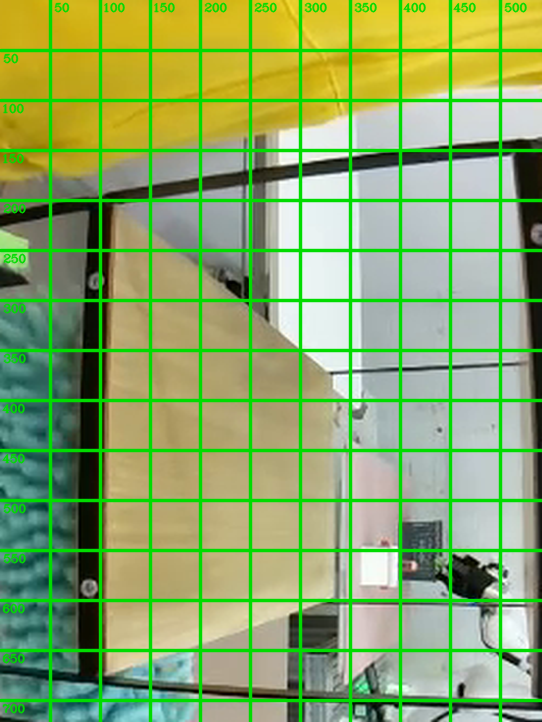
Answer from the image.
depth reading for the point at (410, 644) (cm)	299
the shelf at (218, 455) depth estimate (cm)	43
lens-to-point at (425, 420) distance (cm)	346
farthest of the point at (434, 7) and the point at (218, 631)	point at (434, 7)
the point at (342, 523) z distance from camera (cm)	181
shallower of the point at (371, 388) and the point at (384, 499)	point at (384, 499)
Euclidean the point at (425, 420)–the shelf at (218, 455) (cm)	312
